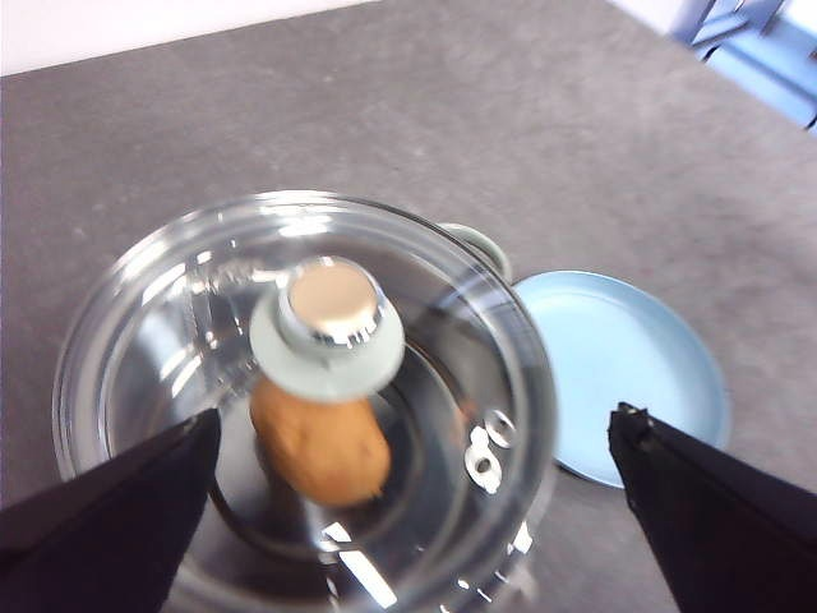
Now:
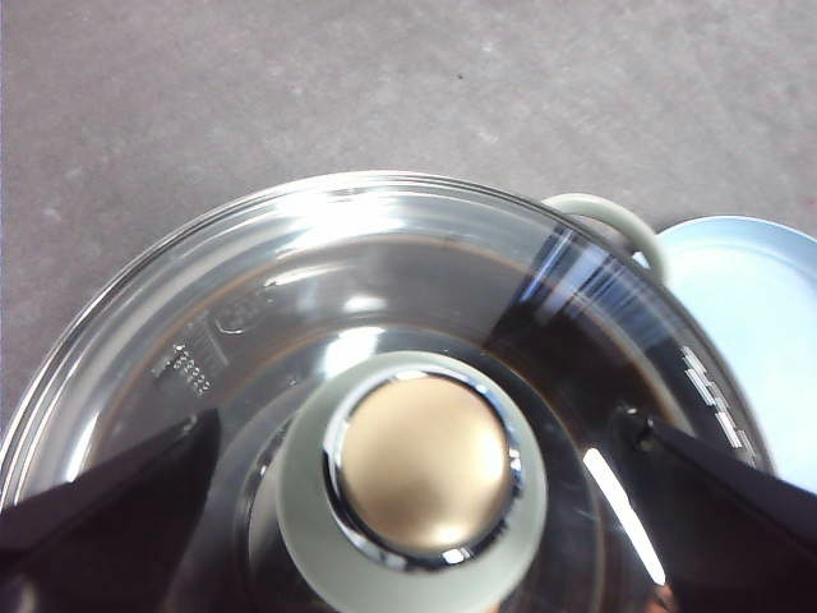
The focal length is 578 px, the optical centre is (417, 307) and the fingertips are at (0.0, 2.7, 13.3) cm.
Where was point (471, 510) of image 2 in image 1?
[355, 314]
